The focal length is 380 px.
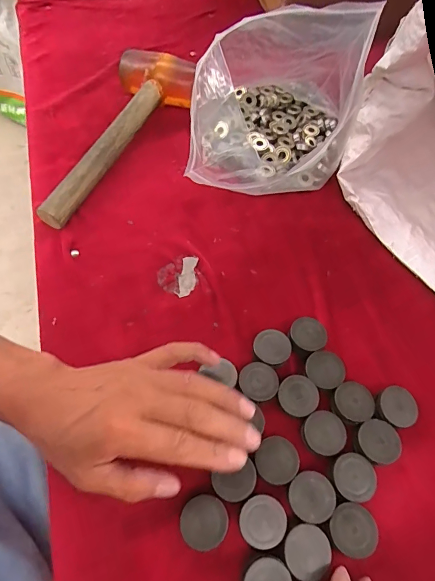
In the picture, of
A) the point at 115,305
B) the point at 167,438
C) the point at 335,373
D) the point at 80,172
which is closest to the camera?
the point at 167,438

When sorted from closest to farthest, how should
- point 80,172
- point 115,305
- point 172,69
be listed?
point 115,305, point 80,172, point 172,69

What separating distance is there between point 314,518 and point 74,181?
1.234 feet

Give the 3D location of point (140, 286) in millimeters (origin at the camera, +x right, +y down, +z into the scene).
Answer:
(-76, -4, 379)

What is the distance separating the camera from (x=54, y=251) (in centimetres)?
39.5

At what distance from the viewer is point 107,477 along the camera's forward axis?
0.259 metres

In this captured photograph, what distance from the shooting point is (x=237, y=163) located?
0.440 metres

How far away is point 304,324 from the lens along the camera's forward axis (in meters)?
0.344

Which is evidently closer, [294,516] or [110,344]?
[294,516]

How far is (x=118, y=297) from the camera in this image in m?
0.371

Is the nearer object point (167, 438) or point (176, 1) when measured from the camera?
point (167, 438)

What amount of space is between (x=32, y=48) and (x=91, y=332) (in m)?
0.501

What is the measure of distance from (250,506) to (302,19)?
1.333 feet

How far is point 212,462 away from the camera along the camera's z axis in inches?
10.07

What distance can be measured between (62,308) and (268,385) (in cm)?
20.5

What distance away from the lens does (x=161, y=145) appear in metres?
0.477

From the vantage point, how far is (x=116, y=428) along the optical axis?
0.242 meters

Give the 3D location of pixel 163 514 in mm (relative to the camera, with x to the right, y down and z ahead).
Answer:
(-39, 160, 275)

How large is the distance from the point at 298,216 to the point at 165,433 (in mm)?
276

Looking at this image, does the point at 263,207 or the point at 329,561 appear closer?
the point at 329,561

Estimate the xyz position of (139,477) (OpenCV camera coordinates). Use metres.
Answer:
(-0.053, 0.127, 0.261)

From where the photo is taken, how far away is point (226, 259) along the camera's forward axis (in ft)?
1.316

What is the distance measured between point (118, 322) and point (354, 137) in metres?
0.321
